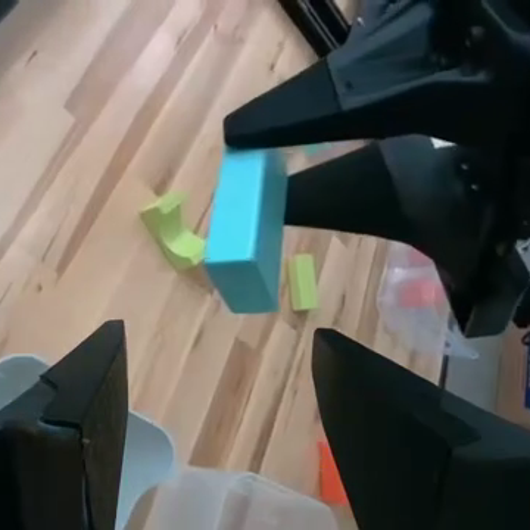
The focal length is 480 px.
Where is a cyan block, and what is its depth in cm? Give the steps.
Location: (249, 200)
Opposite edges: (239, 313), (251, 151)
Apparent size = sqrt((251 - 239)**2 + (313 - 151)**2) = 162 px
True size ~ 4.9 cm
Depth = focal length * true size / apparent size = 480 * 4.9 / 162 = 14.5 cm
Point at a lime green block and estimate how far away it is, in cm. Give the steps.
Location: (302, 270)
Opposite edges: (300, 256), (306, 310)
Apparent size = sqrt((306 - 300)**2 + (310 - 256)**2) = 54 px
True size ~ 6.0 cm
Depth = focal length * true size / apparent size = 480 * 6.0 / 54 = 53.3 cm
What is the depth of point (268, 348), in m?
0.497
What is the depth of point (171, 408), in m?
0.411
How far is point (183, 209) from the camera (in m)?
0.447
